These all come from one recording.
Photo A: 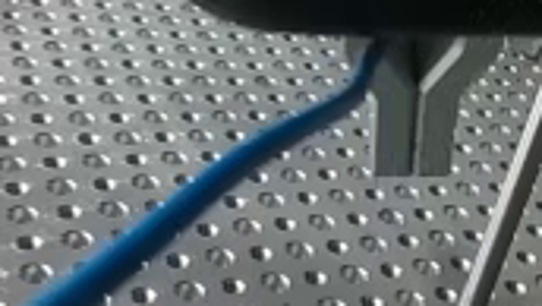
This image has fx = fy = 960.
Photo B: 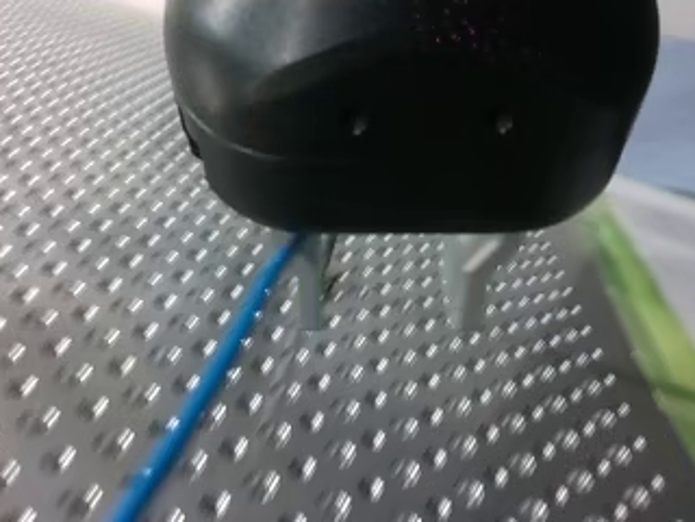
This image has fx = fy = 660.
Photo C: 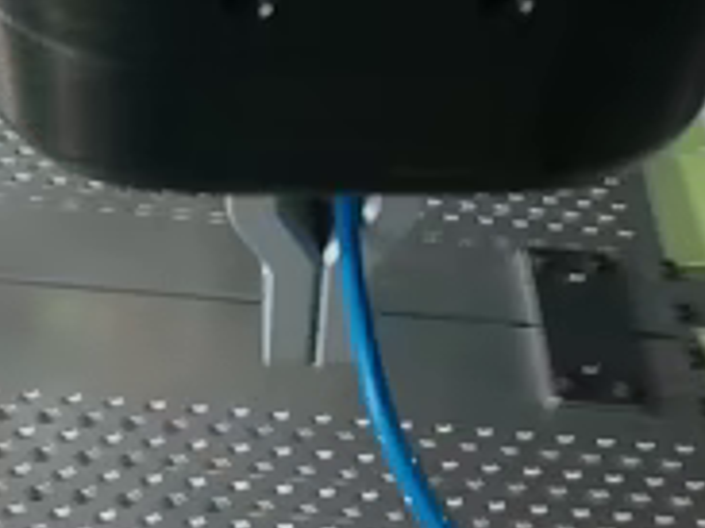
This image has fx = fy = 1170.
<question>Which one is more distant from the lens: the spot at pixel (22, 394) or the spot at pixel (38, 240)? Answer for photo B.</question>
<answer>the spot at pixel (38, 240)</answer>
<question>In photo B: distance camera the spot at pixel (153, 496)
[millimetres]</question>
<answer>159 millimeters</answer>
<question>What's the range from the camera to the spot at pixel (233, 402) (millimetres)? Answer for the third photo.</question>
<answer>560 millimeters</answer>
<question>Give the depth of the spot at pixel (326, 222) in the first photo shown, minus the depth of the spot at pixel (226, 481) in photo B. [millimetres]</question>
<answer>172 millimeters</answer>
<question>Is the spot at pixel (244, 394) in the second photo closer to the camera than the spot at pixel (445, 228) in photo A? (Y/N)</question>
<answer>Y</answer>
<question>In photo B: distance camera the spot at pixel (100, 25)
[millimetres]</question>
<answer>574 millimeters</answer>
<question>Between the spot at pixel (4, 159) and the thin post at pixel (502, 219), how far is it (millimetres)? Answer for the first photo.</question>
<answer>173 millimeters</answer>
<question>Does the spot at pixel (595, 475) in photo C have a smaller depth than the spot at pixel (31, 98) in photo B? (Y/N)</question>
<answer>N</answer>
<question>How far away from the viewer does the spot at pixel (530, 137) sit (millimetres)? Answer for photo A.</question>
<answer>247 millimeters</answer>
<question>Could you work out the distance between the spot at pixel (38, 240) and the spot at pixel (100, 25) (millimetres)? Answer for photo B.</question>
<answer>395 millimeters</answer>
